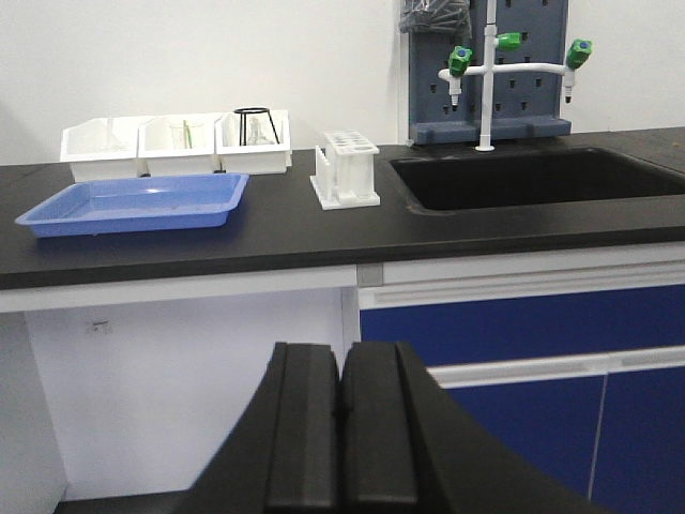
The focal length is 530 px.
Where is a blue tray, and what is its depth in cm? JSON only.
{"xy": [188, 200], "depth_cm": 98.1}
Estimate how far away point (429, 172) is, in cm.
124.4
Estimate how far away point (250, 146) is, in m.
1.120
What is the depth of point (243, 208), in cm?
92.0
